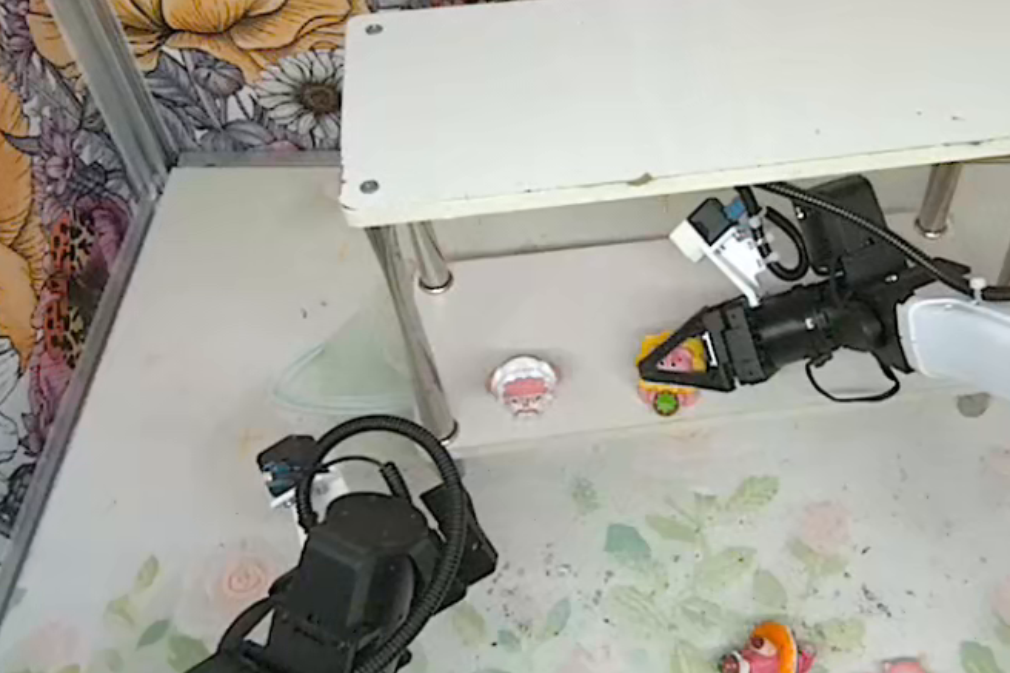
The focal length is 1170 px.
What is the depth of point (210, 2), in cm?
111.4
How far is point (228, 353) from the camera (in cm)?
107.4
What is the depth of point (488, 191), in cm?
72.7
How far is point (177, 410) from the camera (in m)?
1.026
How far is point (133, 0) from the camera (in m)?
1.108
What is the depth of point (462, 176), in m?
0.737
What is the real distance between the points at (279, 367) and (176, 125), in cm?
33.3
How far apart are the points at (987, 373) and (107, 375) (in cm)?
78.3
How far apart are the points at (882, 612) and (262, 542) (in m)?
0.499
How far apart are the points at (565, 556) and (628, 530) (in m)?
0.055
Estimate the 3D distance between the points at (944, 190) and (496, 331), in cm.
41.8
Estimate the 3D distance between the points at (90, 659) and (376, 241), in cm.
42.1
